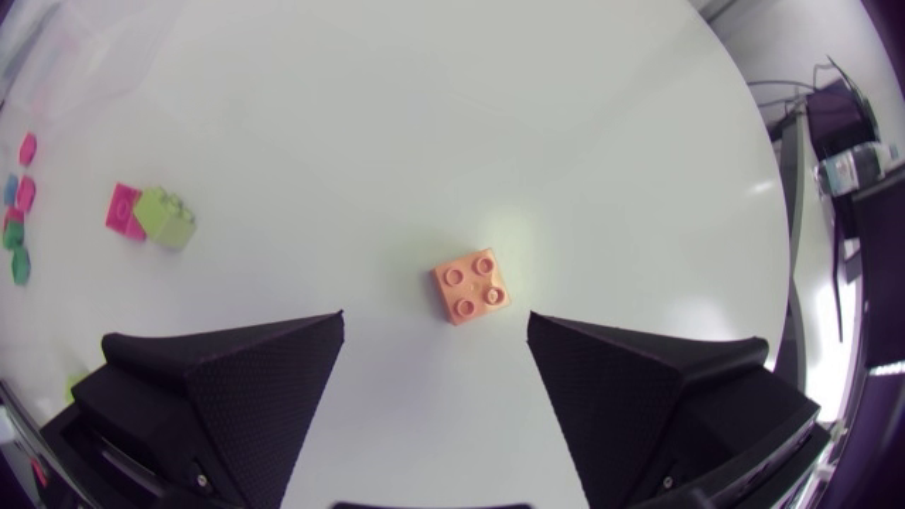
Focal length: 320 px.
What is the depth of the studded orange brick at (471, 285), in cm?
16.5
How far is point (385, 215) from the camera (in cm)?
17.6
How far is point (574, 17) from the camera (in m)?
0.222
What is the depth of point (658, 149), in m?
0.212
